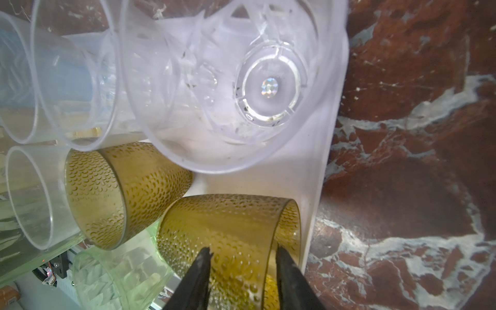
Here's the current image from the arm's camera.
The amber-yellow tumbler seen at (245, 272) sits 14 mm from the gripper's fingertips.
